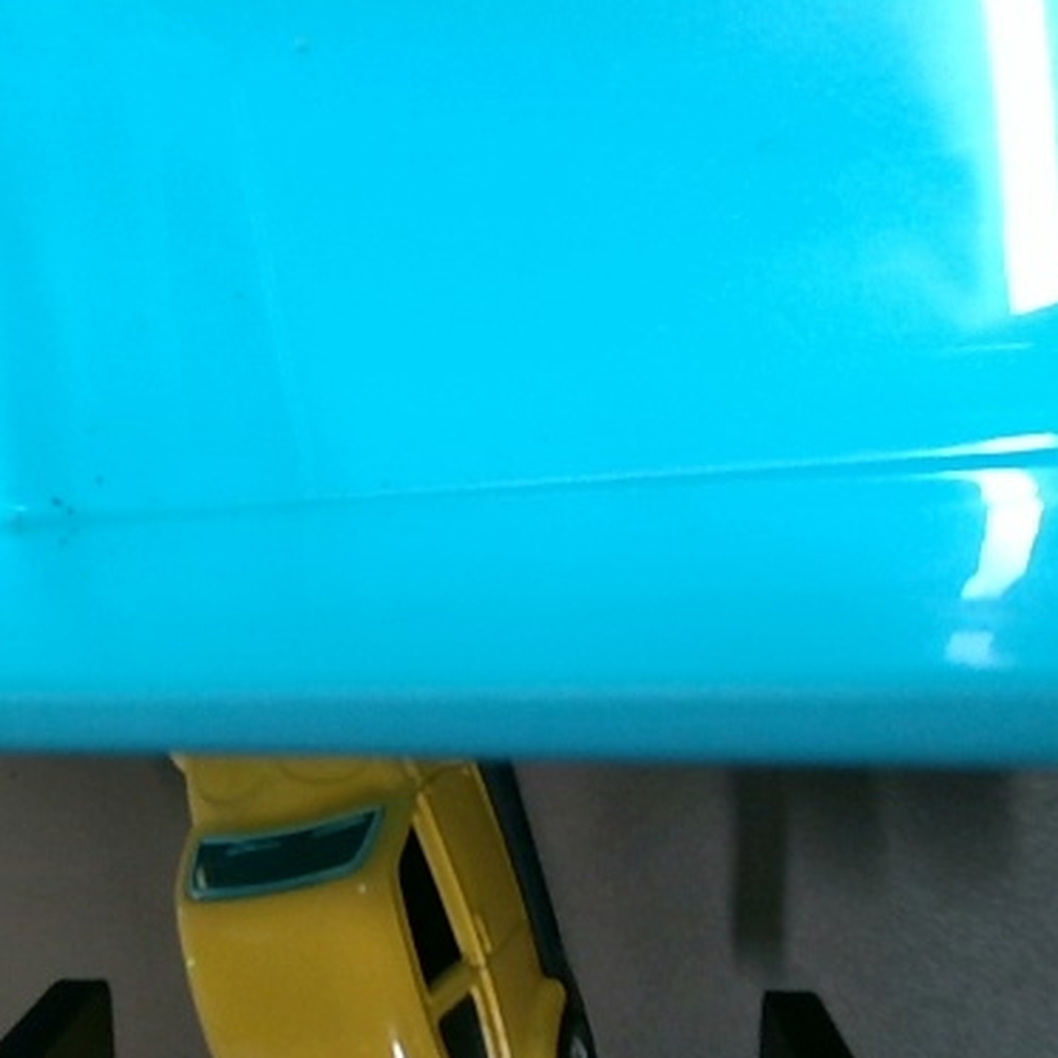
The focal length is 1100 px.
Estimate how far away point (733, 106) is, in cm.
14.2
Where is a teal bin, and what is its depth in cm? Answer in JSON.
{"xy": [812, 353], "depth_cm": 14.4}
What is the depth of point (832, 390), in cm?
14.4
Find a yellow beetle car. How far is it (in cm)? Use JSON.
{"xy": [381, 985], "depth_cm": 14.3}
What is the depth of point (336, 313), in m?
0.162
